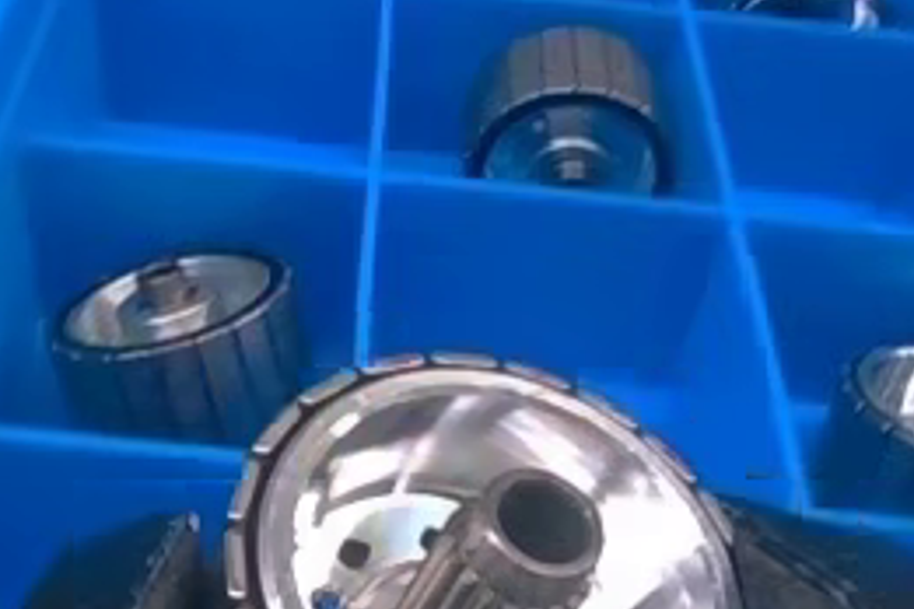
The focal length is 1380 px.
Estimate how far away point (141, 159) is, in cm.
18.3
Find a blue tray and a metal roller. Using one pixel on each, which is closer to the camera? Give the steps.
Blue tray: at (92, 92), depth ≈ 23.1 cm
Metal roller: at (183, 351), depth ≈ 17.1 cm
Depths: 17.1 < 23.1
Closer: metal roller
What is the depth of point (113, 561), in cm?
9.0
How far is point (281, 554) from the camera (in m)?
0.093
